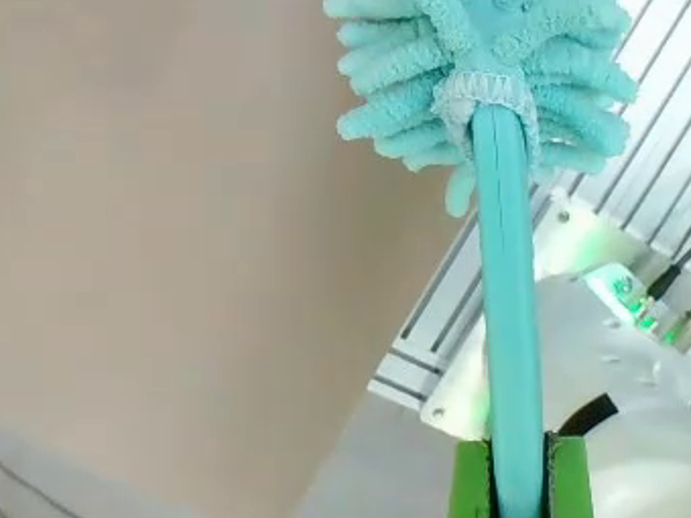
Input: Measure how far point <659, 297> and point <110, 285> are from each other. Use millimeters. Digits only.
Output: 422
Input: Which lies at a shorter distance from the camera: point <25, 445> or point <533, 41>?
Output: point <533, 41>
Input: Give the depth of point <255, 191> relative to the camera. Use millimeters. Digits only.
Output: 444
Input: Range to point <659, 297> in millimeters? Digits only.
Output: 566
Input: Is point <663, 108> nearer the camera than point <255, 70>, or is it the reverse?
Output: point <255, 70>
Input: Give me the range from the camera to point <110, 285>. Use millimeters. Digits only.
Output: 463
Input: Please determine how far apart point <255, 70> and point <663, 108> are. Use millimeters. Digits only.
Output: 346
